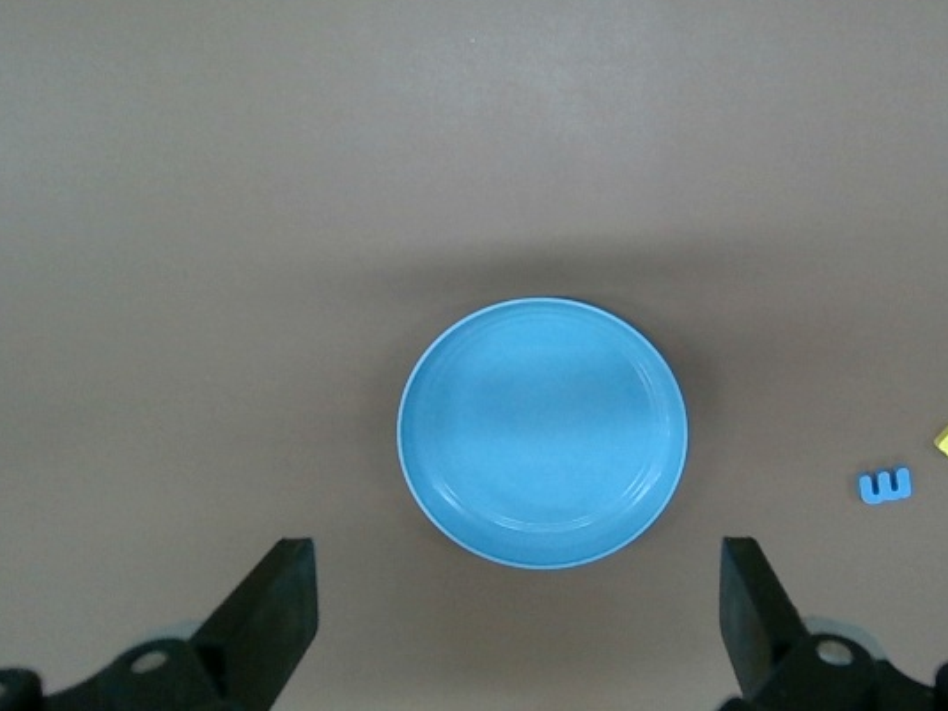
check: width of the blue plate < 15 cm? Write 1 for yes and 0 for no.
0
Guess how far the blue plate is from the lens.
Approximately 48.4 cm.
